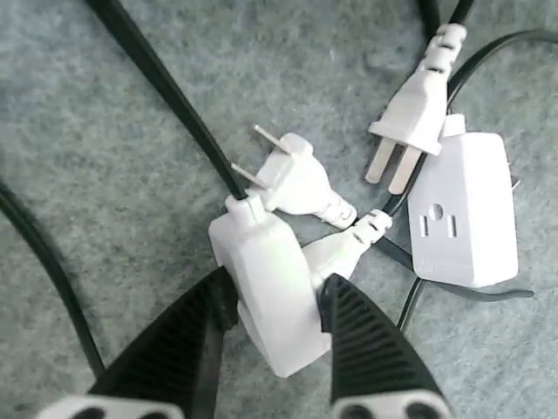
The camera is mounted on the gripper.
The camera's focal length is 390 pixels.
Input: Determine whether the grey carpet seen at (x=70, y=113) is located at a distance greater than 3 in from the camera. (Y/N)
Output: Y.
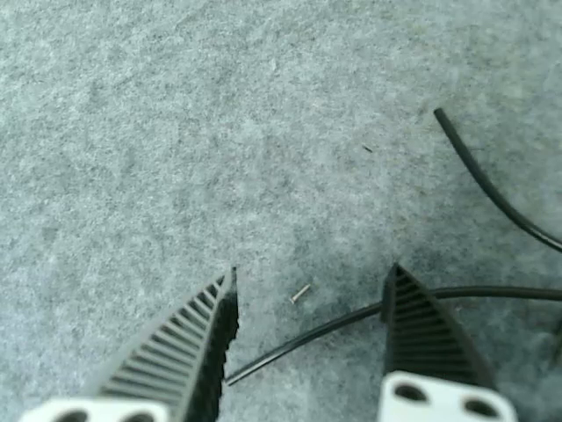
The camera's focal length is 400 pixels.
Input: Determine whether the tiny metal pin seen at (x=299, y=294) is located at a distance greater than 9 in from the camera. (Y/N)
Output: N.
